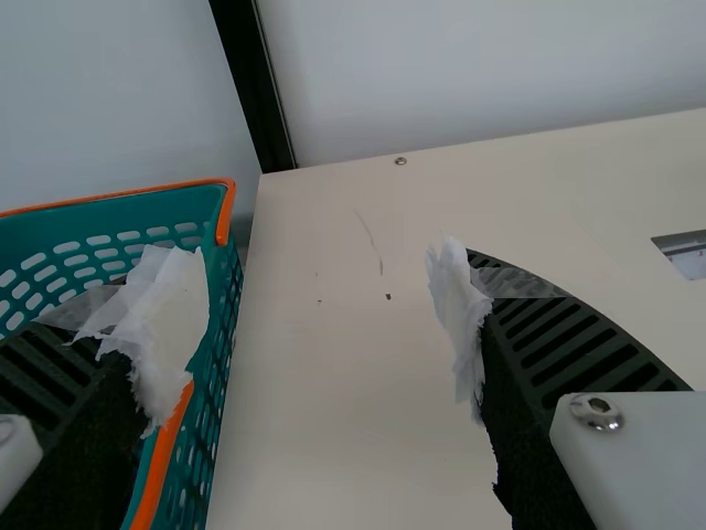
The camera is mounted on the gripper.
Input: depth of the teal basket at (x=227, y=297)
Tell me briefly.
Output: From where the picture was taken, the teal basket at (x=227, y=297) is about 34.0 cm away.
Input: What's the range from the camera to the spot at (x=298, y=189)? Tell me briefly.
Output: The range from the camera to the spot at (x=298, y=189) is 45.1 cm.
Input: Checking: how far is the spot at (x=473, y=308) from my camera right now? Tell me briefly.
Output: In this image, the depth of the spot at (x=473, y=308) is roughly 9.8 cm.
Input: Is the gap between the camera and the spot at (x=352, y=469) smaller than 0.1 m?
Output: no
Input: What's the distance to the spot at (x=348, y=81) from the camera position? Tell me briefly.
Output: The range from the camera to the spot at (x=348, y=81) is 45.9 cm.
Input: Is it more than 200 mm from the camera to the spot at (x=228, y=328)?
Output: yes
